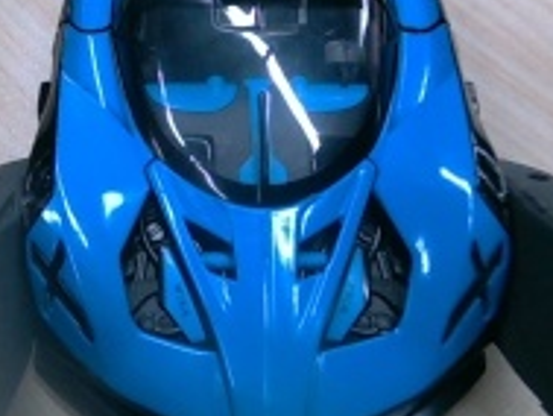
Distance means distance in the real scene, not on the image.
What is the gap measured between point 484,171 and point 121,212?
0.050 meters

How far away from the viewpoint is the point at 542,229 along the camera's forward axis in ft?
0.250

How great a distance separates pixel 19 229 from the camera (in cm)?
8.0

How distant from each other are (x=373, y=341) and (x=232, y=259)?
0.021m

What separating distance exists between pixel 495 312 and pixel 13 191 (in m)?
0.065

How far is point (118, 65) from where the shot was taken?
0.312 ft

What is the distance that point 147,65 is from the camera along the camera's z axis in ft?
0.312

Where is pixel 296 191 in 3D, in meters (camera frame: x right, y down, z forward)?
(0.003, -0.002, 0.090)

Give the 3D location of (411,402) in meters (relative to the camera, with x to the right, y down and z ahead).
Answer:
(0.017, 0.025, 0.086)

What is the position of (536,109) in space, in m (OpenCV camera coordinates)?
(0.050, -0.019, 0.128)

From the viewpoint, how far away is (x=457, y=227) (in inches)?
3.48

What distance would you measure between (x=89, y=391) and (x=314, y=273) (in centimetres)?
3.5

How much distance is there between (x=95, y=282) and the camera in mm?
82

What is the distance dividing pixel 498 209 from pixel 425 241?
1.0 centimetres

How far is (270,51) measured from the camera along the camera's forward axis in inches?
3.76

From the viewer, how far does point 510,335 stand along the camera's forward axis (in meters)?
0.085

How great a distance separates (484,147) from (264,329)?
40mm

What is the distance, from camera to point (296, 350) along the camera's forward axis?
0.084 meters
